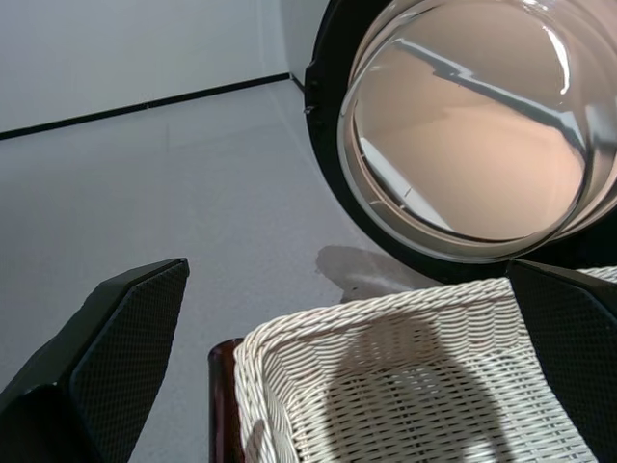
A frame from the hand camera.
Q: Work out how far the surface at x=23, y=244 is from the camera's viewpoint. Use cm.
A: 104.6 centimetres
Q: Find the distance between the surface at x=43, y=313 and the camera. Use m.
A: 0.843 metres
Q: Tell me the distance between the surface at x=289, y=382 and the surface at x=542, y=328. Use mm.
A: 202 millimetres
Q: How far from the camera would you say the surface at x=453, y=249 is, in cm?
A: 40.5 centimetres
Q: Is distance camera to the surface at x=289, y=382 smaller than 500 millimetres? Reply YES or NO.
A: YES
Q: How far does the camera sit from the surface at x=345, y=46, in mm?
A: 412 millimetres
